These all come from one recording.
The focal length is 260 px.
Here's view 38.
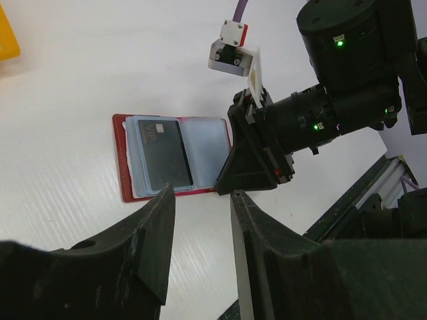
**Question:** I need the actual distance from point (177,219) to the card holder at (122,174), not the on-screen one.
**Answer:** 8.0 centimeters

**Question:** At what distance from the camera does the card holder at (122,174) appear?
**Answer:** 28.4 centimeters

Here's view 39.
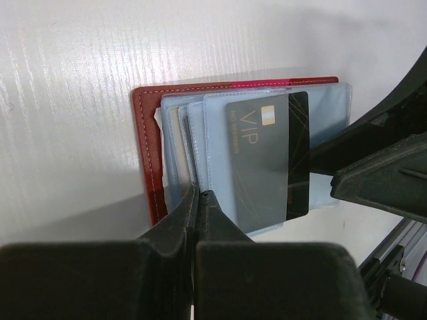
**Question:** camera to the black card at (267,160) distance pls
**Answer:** 16.3 centimeters

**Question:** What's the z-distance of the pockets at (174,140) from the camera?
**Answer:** 13.9 centimeters

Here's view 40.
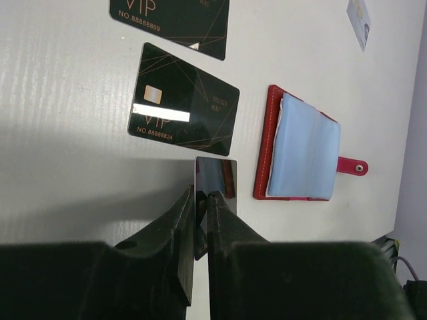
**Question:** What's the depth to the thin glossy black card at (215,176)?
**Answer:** 16.5 centimeters

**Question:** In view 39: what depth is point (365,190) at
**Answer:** 13.6 centimeters

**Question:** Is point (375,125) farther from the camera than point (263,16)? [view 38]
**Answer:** no

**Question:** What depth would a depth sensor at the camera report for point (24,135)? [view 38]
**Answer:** 24.7 centimeters

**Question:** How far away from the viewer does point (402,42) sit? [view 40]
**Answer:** 54.8 centimeters

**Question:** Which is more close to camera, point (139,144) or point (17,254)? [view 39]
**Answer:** point (17,254)

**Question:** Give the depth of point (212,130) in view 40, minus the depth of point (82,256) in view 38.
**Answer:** 14.0 centimeters

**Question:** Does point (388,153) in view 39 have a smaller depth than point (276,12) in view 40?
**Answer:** yes

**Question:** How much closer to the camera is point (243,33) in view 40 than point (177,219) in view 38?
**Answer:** 10.2 centimeters

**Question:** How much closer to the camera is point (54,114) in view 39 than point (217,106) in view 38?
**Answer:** 28.1 centimeters

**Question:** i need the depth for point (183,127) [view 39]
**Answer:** 13.8 centimeters

